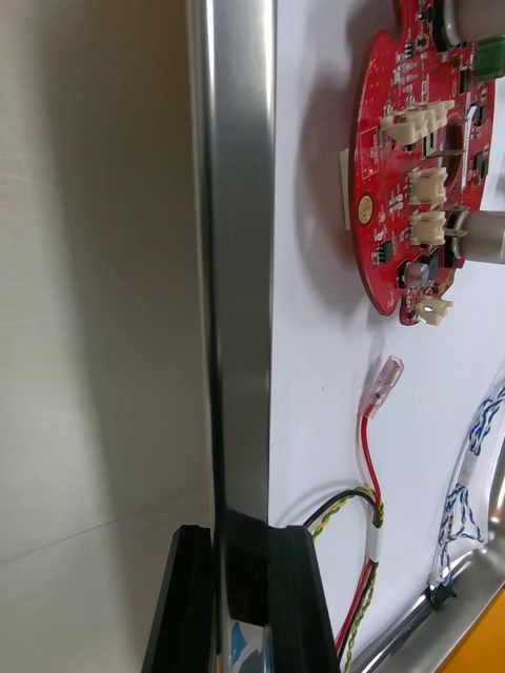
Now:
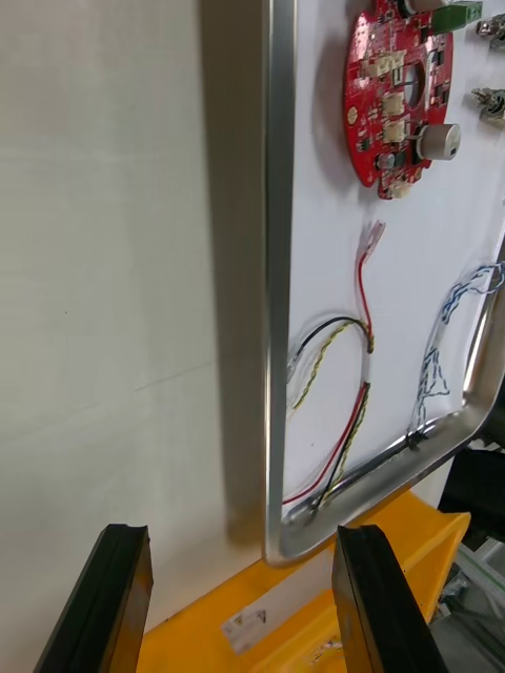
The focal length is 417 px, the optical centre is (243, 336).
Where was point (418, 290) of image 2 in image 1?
out of view
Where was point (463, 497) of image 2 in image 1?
out of view
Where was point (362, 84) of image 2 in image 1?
moved
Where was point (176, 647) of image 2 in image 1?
out of view
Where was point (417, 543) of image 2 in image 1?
out of view
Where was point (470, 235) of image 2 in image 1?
out of view
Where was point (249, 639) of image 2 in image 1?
out of view
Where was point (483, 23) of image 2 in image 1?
out of view
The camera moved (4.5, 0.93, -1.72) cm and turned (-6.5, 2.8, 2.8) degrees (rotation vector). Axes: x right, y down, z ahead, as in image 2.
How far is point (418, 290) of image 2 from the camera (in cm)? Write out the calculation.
In image 1: out of view, so can't triangulate
Depth by eye ≈ 27.7 cm
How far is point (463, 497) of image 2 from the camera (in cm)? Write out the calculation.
In image 1: out of view, so can't triangulate
Depth by eye ≈ 71.2 cm
